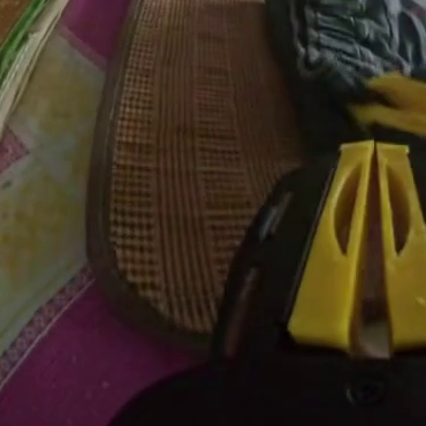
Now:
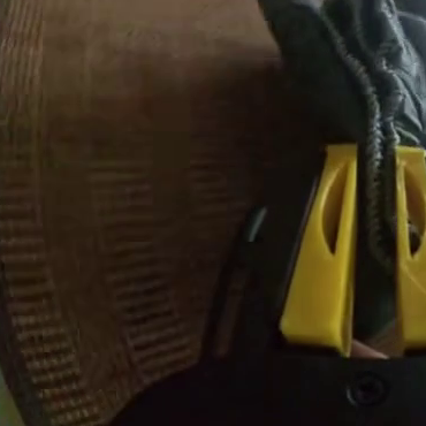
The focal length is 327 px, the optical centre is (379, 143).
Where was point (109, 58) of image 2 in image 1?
[210, 10]
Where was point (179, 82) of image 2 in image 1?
[251, 23]
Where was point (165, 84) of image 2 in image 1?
[242, 23]
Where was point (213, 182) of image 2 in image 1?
[270, 64]
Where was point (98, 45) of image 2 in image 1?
[203, 5]
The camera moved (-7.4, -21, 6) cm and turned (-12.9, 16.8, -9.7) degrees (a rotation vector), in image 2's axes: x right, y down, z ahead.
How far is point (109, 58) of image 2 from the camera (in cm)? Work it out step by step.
Match in image 1: (210, 10)
Lens distortion: too large to triangulate
Estimated depth ≈ 17.2 cm
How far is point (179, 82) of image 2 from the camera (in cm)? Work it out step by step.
Match in image 1: (251, 23)
Lens distortion: too large to triangulate
Estimated depth ≈ 21.1 cm
